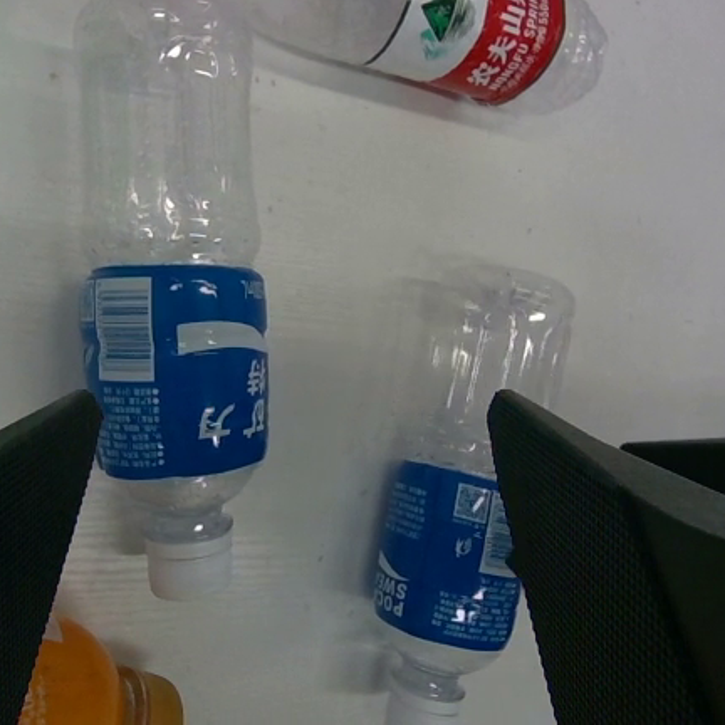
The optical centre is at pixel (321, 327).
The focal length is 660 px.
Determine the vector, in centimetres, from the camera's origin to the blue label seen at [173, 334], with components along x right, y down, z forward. (-4.7, 0.2, 20.7)
